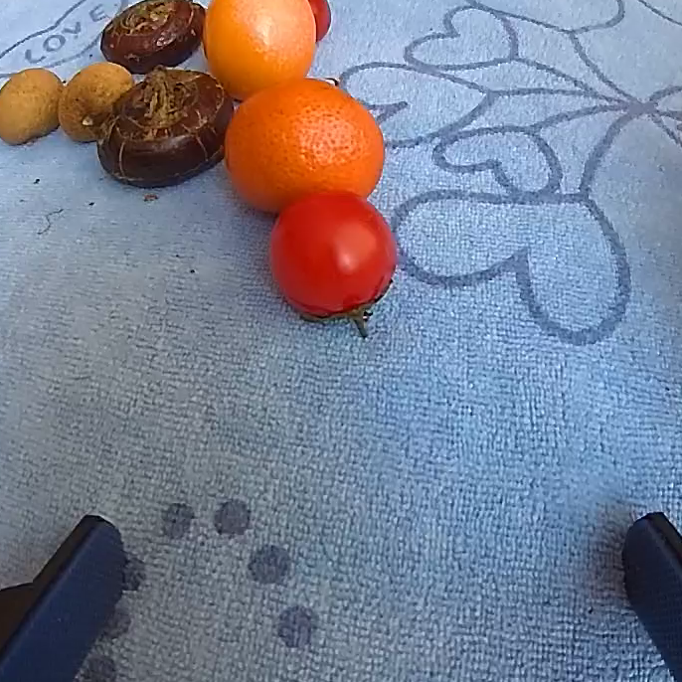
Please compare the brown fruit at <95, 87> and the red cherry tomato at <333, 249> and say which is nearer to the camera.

The nearer one is the red cherry tomato.

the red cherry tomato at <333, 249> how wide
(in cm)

Close to 2.7 cm.

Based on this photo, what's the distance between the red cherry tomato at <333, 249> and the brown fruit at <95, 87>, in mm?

It's about 111 mm.

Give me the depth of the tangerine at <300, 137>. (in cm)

The camera is 13.2 cm from the tangerine at <300, 137>.

